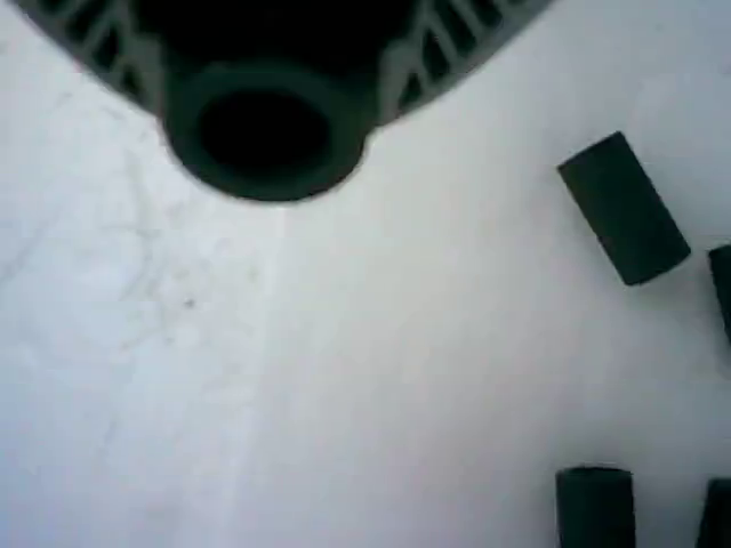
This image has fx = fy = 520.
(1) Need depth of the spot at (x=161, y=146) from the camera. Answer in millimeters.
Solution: Seen from the camera, the spot at (x=161, y=146) lies at a depth of 304 mm.
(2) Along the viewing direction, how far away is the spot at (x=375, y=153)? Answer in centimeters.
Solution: The spot at (x=375, y=153) sits 30.0 cm from the camera.
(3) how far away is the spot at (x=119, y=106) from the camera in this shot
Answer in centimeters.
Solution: Relative to the camera, the spot at (x=119, y=106) sits at a depth of 30.5 cm.
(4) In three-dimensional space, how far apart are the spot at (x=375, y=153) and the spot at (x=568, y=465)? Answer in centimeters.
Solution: Going straight from the spot at (x=375, y=153) to the spot at (x=568, y=465) covers 20.4 cm.
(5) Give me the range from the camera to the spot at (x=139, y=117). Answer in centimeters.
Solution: The spot at (x=139, y=117) is at a depth of 30.5 cm.
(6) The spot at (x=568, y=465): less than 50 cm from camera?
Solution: Yes
